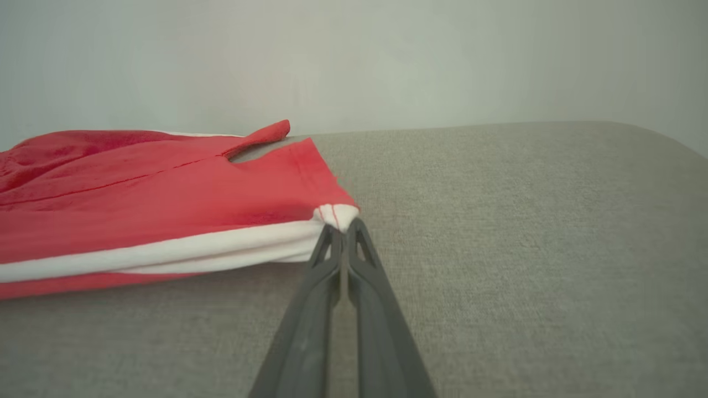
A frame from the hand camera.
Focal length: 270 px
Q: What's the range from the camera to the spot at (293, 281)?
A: About 14.1 cm.
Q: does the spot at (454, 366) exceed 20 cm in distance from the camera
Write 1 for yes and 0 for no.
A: 0
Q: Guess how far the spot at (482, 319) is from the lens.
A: About 12.0 cm.
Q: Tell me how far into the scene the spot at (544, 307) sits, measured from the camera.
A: About 12.3 cm.
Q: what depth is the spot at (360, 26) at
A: About 35.8 cm.
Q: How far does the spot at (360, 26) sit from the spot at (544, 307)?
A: About 37.3 cm.
